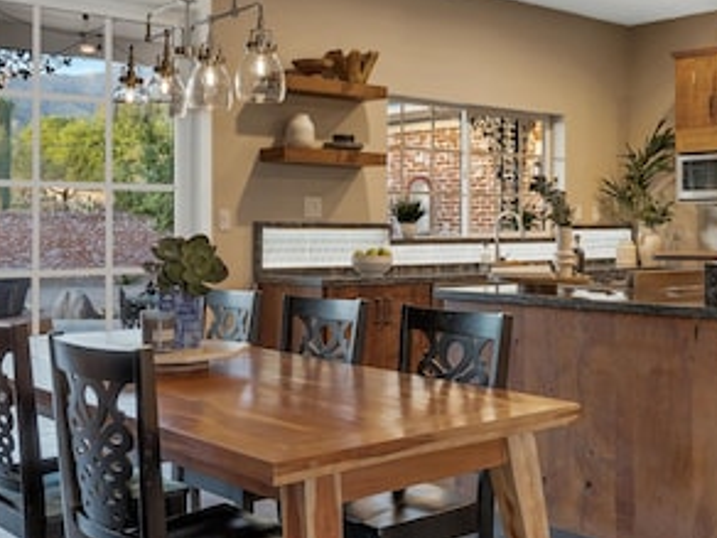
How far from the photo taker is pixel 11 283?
187 inches

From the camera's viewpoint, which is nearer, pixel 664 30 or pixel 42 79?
pixel 42 79

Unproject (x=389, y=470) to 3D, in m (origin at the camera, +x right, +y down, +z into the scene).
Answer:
(0.07, 0.42, 2.12)

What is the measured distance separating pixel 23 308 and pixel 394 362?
6.24 ft

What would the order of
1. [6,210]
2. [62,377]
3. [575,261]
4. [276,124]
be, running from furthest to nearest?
1. [276,124]
2. [6,210]
3. [575,261]
4. [62,377]

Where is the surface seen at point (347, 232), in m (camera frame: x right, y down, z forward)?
(-0.06, -0.22, 5.95)

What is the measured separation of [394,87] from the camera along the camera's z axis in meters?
6.17

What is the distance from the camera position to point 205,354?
9.78ft

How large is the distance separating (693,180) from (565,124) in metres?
1.02

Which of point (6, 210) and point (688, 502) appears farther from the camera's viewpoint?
point (6, 210)

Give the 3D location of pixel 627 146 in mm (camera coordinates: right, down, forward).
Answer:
(2101, -958, 7597)

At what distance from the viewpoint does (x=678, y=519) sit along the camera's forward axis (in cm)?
323

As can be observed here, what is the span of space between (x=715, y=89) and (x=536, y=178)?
1374mm

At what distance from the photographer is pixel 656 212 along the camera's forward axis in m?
7.24

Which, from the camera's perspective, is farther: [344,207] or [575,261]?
[344,207]

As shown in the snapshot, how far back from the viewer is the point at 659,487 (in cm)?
328

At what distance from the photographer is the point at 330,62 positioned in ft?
18.5

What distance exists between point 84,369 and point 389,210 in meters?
4.31

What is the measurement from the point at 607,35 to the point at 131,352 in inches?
248

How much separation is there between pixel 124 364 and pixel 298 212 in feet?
12.3

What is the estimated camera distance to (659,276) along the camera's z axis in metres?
3.81

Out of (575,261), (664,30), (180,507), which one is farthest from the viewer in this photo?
(664,30)

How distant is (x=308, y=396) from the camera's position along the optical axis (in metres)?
2.48
